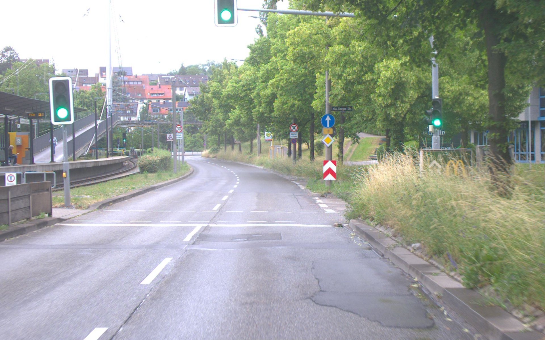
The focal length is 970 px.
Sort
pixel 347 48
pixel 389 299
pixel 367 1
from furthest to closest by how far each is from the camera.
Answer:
pixel 347 48 → pixel 367 1 → pixel 389 299

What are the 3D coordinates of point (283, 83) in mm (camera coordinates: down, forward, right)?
(-5065, 59268, 754)

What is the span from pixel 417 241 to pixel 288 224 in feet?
28.8

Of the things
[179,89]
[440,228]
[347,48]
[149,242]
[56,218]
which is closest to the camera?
[440,228]

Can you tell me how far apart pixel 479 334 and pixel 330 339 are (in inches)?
51.9

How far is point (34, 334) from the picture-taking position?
8678 mm

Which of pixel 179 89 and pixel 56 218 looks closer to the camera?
pixel 56 218

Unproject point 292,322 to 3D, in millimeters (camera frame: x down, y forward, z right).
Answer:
(1481, 9263, 209)

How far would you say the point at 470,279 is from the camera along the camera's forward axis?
10235 millimetres

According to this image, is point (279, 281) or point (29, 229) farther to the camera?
point (29, 229)

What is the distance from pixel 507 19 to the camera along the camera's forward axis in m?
14.5

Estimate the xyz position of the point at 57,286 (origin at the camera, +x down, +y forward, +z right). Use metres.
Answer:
(1.47, 12.02, -2.64)

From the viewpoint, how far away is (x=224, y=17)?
27339 mm

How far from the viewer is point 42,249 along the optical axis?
1673 centimetres

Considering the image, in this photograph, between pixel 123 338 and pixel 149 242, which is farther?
pixel 149 242

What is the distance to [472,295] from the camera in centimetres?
990

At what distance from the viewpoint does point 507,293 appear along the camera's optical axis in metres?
8.92

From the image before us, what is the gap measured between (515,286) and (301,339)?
1.98 meters

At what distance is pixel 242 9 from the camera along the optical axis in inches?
1076

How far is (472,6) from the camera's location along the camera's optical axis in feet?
47.5

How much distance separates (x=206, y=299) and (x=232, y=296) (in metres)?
0.34

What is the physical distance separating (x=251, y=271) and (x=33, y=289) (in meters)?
3.15

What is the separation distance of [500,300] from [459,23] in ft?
27.5
